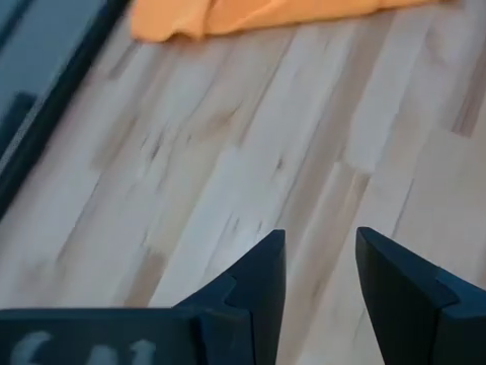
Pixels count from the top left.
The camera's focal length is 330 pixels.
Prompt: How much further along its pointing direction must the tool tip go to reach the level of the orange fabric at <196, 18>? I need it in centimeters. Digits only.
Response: 36.1

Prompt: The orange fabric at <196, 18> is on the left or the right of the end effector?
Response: left

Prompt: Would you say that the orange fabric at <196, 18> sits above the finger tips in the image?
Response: yes

